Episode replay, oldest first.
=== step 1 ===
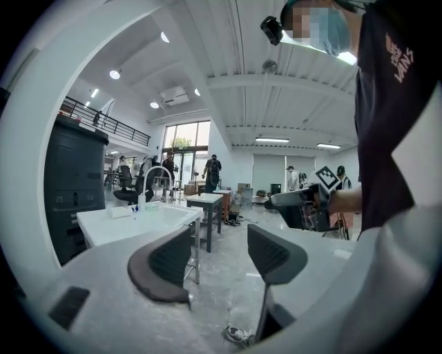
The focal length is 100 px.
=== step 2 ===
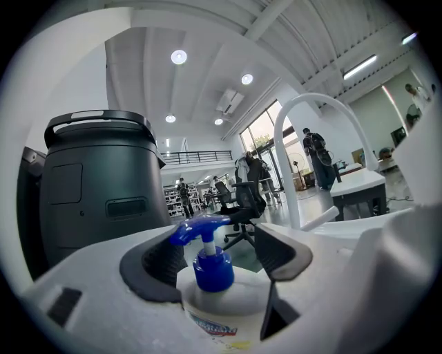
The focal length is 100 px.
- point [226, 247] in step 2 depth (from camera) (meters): 1.1
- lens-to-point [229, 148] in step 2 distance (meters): 7.6
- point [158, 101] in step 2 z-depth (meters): 4.1
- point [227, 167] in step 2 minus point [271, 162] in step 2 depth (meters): 1.8
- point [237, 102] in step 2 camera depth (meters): 5.1
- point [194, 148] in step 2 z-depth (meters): 6.2
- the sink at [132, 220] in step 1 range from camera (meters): 0.5
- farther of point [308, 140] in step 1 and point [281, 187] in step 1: point [281, 187] in step 1
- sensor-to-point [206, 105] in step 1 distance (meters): 2.0
